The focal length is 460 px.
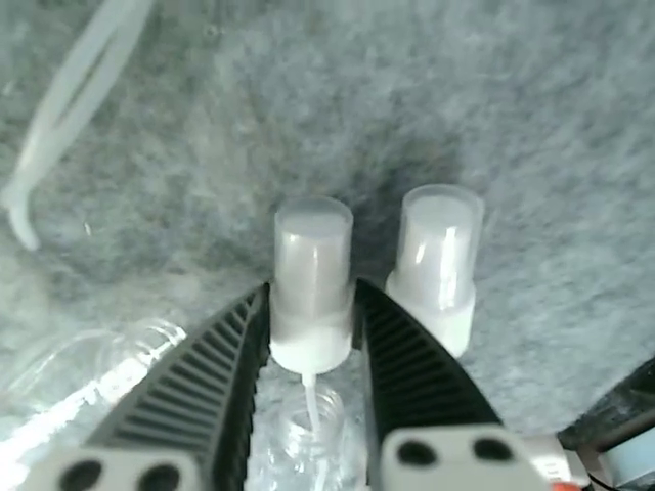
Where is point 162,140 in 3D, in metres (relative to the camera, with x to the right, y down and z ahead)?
(-0.033, -0.022, 0.093)

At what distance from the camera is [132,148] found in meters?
0.09

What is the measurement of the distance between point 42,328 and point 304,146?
0.09 meters

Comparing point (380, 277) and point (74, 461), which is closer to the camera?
point (74, 461)

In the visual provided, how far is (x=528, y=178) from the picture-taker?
0.11m

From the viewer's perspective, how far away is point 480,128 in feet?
0.32

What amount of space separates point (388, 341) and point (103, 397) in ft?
0.33

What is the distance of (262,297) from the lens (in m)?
0.12

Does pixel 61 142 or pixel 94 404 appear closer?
pixel 61 142

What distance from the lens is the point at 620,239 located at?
0.401 feet

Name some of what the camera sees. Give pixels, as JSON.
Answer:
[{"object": "clear bottle", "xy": [307, 435]}, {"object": "frosted cap", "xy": [312, 261]}]

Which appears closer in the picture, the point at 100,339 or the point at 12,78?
the point at 12,78

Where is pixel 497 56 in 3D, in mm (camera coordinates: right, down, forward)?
(32, -37, 88)

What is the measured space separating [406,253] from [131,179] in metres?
0.06

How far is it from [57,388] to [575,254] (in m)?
0.16

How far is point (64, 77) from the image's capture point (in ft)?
0.27

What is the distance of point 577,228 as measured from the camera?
0.12m

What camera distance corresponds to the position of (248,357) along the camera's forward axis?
0.340ft
